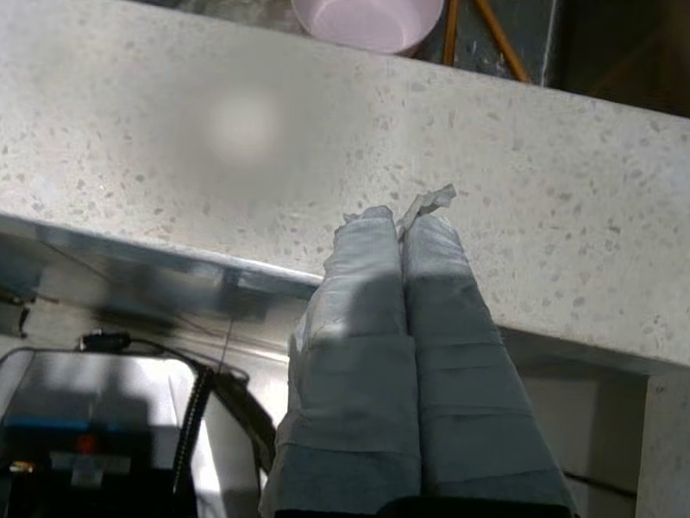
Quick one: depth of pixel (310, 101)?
It's about 0.215 metres away.
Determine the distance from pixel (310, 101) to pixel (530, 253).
~0.100 metres
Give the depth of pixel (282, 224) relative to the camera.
0.202 metres or so.
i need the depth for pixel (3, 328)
About 0.964 metres.
